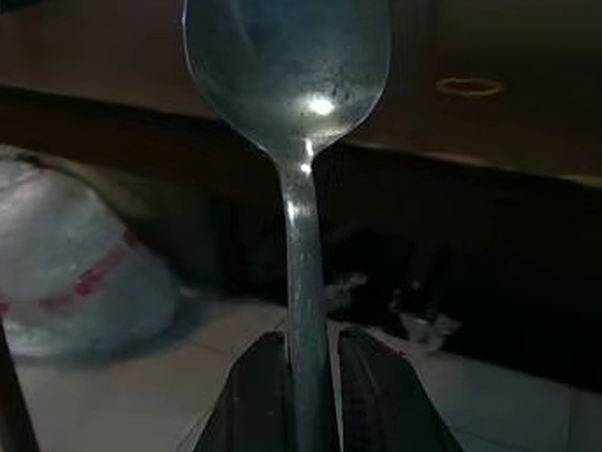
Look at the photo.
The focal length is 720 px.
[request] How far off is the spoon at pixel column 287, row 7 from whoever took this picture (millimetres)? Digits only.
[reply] 137
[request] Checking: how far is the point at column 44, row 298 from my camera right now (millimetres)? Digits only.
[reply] 1252
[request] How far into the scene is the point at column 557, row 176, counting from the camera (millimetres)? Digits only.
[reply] 396
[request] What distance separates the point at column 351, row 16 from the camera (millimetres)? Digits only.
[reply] 137
